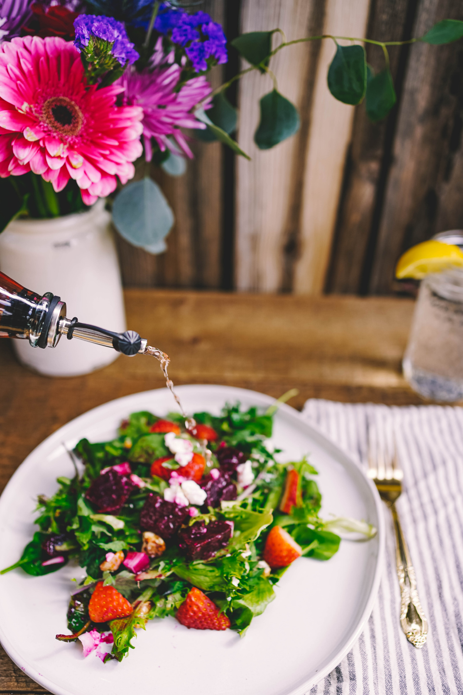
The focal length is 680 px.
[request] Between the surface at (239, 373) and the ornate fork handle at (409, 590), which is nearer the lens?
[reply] The ornate fork handle at (409, 590)
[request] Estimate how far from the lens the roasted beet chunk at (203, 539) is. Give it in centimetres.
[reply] 41.5 cm
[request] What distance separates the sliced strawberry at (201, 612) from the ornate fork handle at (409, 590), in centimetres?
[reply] 13.3 cm
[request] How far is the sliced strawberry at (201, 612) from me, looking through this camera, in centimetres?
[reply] 39.7 cm
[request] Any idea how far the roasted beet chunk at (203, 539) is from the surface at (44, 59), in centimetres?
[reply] 29.9 cm
